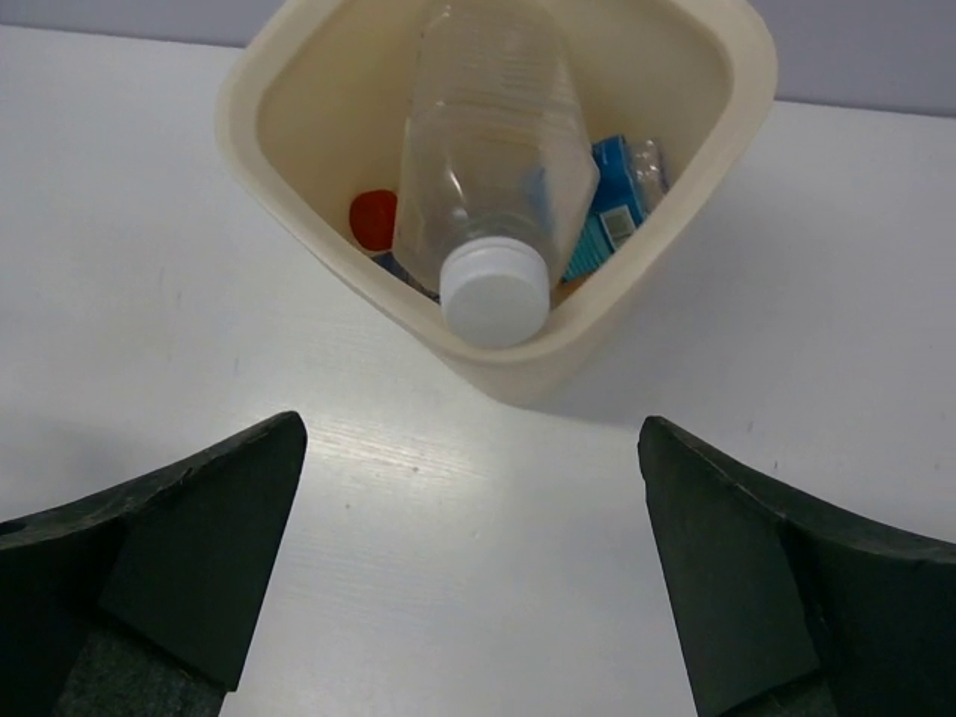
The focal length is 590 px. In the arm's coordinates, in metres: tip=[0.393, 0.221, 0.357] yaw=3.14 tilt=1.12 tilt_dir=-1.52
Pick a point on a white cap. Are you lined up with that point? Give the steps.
White cap: at (495, 311)
Where the gripper would land if lowered vertically: (533, 481)
Offset right in the image ~ 0.001 m
Offset up in the image ~ 0.050 m
Image right, in the arm's axes = (cos(yaw), sin(yaw)) = (cos(3.14), sin(3.14)) = (-1.000, 0.002)
Image up, in the arm's axes = (-sin(yaw), cos(yaw)) = (-0.002, -1.000)
Move = offset right * image right + offset up * image up = 0.001 * (-1.000, 0.002) + 0.050 * (-0.002, -1.000) = (-0.001, -0.050) m
Goal = tip + move = (0.393, 0.221) + (-0.001, -0.050) = (0.392, 0.171) m
Length of the move = sqrt((-0.001)**2 + (-0.050)**2) = 0.050 m
Lined up (within 0.02 m)? 0.050 >= 0.02, so no
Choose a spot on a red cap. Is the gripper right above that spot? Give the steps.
Red cap: at (374, 218)
Where the gripper would land if lowered vertically: (533, 481)
Offset right in the image ~ -0.090 m
Offset up in the image ~ 0.157 m
Image right, in the arm's axes = (cos(yaw), sin(yaw)) = (cos(3.14), sin(3.14)) = (-1.000, 0.002)
Image up, in the arm's axes = (-sin(yaw), cos(yaw)) = (-0.002, -1.000)
Move = offset right * image right + offset up * image up = -0.090 * (-1.000, 0.002) + 0.157 * (-0.002, -1.000) = (0.090, -0.157) m
Goal = tip + move = (0.393, 0.221) + (0.090, -0.157) = (0.483, 0.064) m
Length of the move = sqrt(0.090**2 + (-0.157)**2) = 0.181 m
Lined up (within 0.02 m)? 0.181 >= 0.02, so no
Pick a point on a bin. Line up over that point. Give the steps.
Bin: at (710, 165)
Where the gripper would land if lowered vertically: (533, 481)
Offset right in the image ~ 0.088 m
Offset up in the image ~ 0.117 m
Image right, in the arm's axes = (cos(yaw), sin(yaw)) = (cos(3.14), sin(3.14)) = (-1.000, 0.002)
Image up, in the arm's axes = (-sin(yaw), cos(yaw)) = (-0.002, -1.000)
Move = offset right * image right + offset up * image up = 0.088 * (-1.000, 0.002) + 0.117 * (-0.002, -1.000) = (-0.088, -0.117) m
Goal = tip + move = (0.393, 0.221) + (-0.088, -0.117) = (0.305, 0.104) m
Length of the move = sqrt((-0.088)**2 + (-0.117)**2) = 0.146 m
Lined up before the move (within 0.02 m)? 0.146 >= 0.02, so no
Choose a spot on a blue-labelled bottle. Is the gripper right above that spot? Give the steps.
Blue-labelled bottle: at (613, 209)
Where the gripper would land if lowered vertically: (533, 481)
Offset right in the image ~ 0.055 m
Offset up in the image ~ 0.136 m
Image right, in the arm's axes = (cos(yaw), sin(yaw)) = (cos(3.14), sin(3.14)) = (-1.000, 0.002)
Image up, in the arm's axes = (-sin(yaw), cos(yaw)) = (-0.002, -1.000)
Move = offset right * image right + offset up * image up = 0.055 * (-1.000, 0.002) + 0.136 * (-0.002, -1.000) = (-0.055, -0.136) m
Goal = tip + move = (0.393, 0.221) + (-0.055, -0.136) = (0.338, 0.085) m
Length of the move = sqrt((-0.055)**2 + (-0.136)**2) = 0.147 m
Lined up (within 0.02 m)? 0.147 >= 0.02, so no
